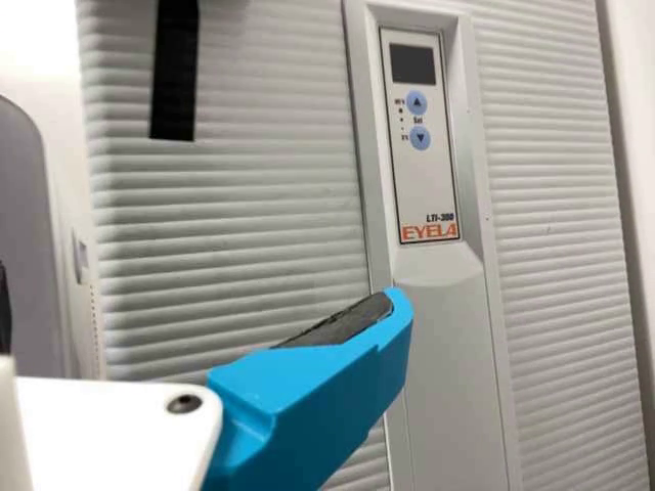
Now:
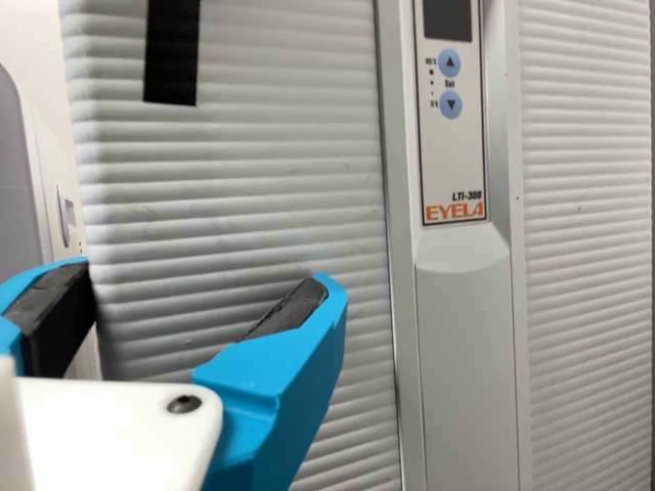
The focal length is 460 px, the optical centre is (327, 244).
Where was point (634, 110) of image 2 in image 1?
[594, 141]
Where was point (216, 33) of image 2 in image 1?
[211, 81]
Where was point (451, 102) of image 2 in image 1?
[420, 136]
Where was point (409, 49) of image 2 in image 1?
[380, 92]
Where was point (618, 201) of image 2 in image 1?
[586, 221]
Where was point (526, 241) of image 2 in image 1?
[499, 259]
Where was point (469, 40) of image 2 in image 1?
[433, 83]
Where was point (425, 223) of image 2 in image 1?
[402, 242]
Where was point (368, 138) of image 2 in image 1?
[346, 167]
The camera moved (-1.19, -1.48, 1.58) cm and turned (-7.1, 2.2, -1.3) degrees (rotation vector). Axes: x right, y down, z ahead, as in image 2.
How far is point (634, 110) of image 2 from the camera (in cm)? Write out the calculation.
In image 1: (594, 141)
Lens distortion: small
Without the rotation = (594, 141) rotated by (7.1, -2.2, 1.3) degrees = (583, 88)
Parallax in x = 583 - 634 = -51 px
Pixels from centre = 583 - 327 = 256 px
Depth = (focal length * move right - pixels from centre * move ahead) / parallax = (460 * (-1.19) - 256 * 1.58) / (-51) = (-547.4 - 404.48) / (-51) = -951.88 / (-51) = 18.7 cm
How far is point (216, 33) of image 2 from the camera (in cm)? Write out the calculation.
In image 1: (211, 81)
Lens distortion: small
Without the rotation = (211, 81) rotated by (7.1, -2.2, 1.3) degrees = (190, 8)
Parallax in x = 190 - 216 = -26 px
Pixels from centre = 190 - 327 = -137 px
Depth = (focal length * move right - pixels from centre * move ahead) / parallax = (460 * (-1.19) - (-137) * 1.58) / (-26) = (-547.4 - (-216.46)) / (-26) = -330.94 / (-26) = 12.7 cm
